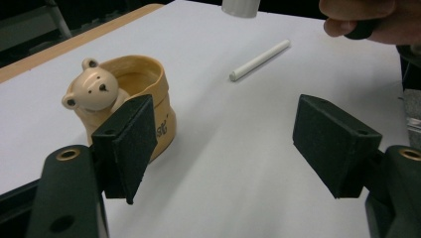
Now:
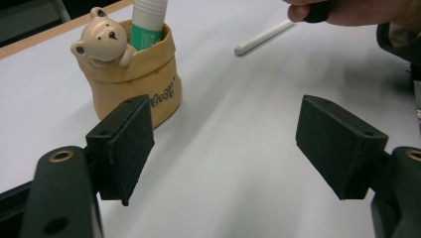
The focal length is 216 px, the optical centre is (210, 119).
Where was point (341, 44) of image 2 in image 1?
[335, 68]
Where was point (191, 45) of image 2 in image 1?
[186, 69]
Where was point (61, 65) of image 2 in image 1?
[56, 92]
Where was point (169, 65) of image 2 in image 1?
[162, 104]
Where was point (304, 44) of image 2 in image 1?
[299, 68]
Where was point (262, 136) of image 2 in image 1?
[256, 172]
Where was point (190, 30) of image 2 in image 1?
[185, 52]
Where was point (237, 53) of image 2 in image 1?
[232, 78]
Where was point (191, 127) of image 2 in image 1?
[185, 162]
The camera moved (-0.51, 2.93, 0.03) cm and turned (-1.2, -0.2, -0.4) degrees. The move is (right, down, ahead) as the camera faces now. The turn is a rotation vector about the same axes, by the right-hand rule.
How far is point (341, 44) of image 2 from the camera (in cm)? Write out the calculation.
Match in image 1: (335, 68)
Lens distortion: small
With the camera's turn undone = (335, 68) rotated by (1.2, 0.2, 0.4) degrees = (337, 64)
Shift in y = 64 - 44 = 20 px
Pixels from centre = 64 - 119 = -55 px
Depth = (focal length × move down - pixels from centre × move ahead) / shift = (216 × 2.93 - (-55) × 0.03) / 20 = (632.88 - (-1.65)) / 20 = 634.53 / 20 = 31.7 cm
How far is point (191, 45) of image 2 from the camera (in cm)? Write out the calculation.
Match in image 1: (186, 69)
Lens distortion: small
With the camera's turn undone = (186, 69) rotated by (1.2, 0.2, 0.4) degrees = (187, 64)
Shift in y = 64 - 45 = 19 px
Pixels from centre = 64 - 119 = -55 px
Depth = (focal length × move down - pixels from centre × move ahead) / shift = (216 × 2.93 - (-55) × 0.03) / 19 = (632.88 - (-1.65)) / 19 = 634.53 / 19 = 33.4 cm
